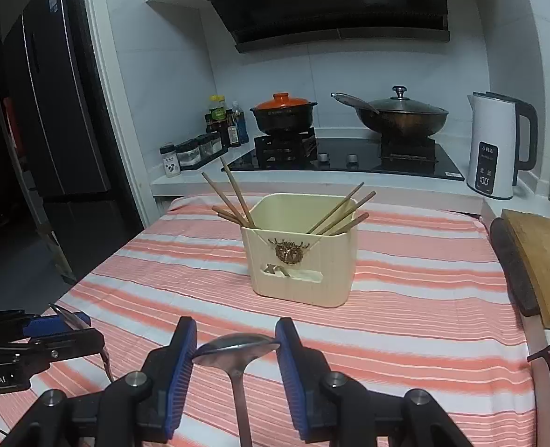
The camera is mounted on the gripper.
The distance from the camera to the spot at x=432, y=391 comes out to 25.5 centimetres.
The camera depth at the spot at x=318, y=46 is 104.4 centimetres.
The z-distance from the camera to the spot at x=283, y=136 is 99.1 centimetres.
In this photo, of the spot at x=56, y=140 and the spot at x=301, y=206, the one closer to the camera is the spot at x=301, y=206.
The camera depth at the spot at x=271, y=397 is 28.5 centimetres.
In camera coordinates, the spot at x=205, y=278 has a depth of 50.4 centimetres.
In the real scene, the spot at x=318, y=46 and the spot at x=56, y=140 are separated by 121.7 centimetres, point to point.
